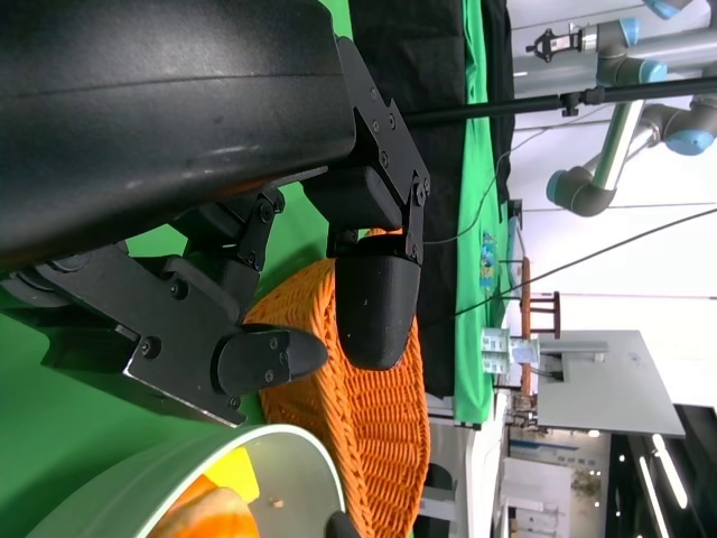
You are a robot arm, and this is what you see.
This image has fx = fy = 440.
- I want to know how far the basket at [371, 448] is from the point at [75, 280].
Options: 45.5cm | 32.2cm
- 45.5cm
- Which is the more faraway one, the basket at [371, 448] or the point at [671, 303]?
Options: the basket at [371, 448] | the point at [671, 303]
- the point at [671, 303]
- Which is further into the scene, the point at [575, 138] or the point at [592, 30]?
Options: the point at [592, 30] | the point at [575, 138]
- the point at [575, 138]
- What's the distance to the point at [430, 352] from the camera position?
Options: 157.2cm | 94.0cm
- 94.0cm
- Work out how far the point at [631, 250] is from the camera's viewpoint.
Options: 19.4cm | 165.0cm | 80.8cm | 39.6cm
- 165.0cm
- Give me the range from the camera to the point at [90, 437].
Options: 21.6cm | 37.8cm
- 21.6cm
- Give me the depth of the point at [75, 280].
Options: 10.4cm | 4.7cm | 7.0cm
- 7.0cm
